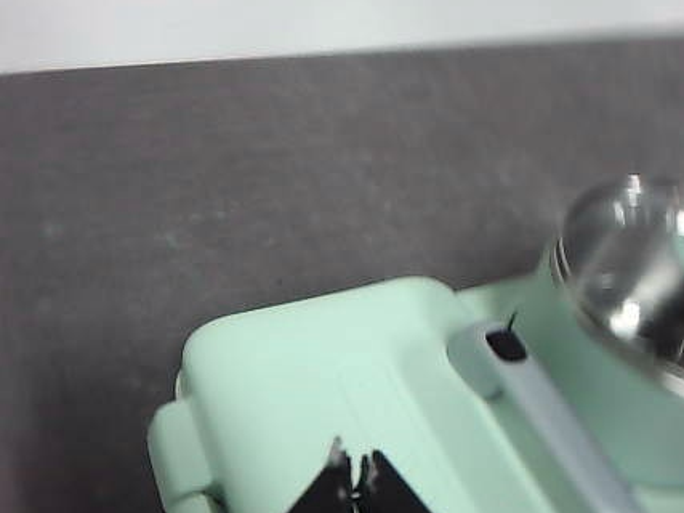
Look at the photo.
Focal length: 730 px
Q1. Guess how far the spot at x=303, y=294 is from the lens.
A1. It's about 20.5 inches away.

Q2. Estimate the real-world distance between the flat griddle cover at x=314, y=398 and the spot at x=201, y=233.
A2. I'd say 8.9 inches.

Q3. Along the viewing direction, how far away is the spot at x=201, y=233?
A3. About 21.6 inches.

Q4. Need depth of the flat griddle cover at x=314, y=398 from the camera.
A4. The camera is 14.2 inches from the flat griddle cover at x=314, y=398.

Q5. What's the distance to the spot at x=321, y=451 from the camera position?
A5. I'd estimate 13.4 inches.

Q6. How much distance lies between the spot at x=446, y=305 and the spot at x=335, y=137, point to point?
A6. It's about 11.0 inches.

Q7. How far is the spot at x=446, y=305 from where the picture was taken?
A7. 16.6 inches from the camera.

